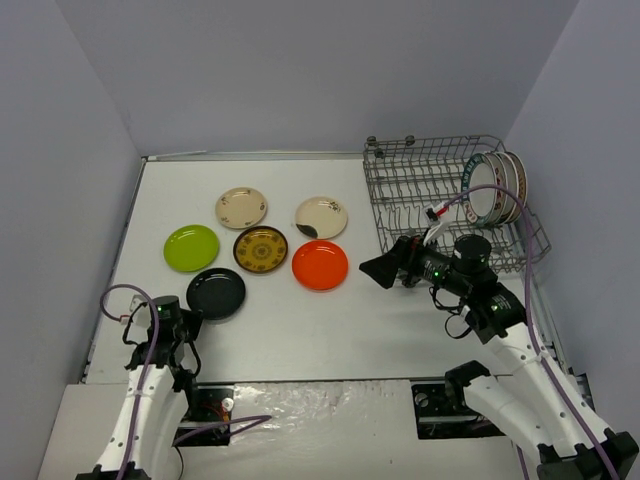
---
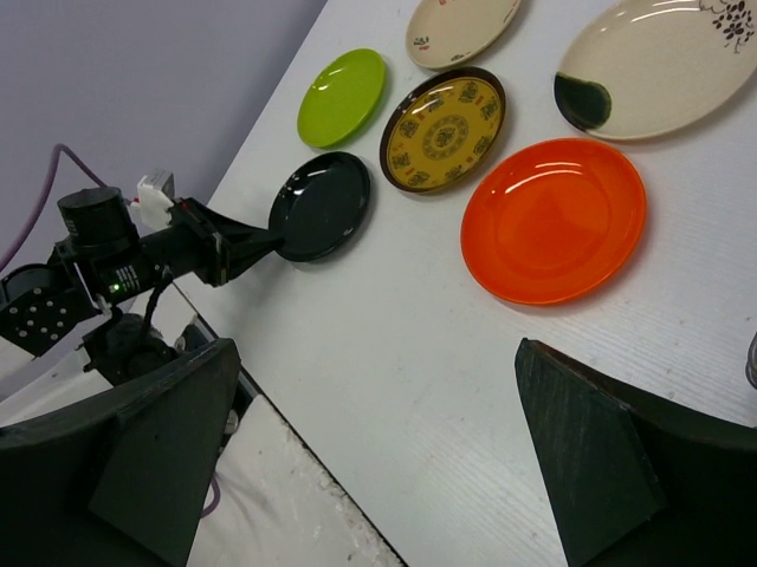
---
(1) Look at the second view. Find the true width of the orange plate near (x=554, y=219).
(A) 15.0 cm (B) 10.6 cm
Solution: A
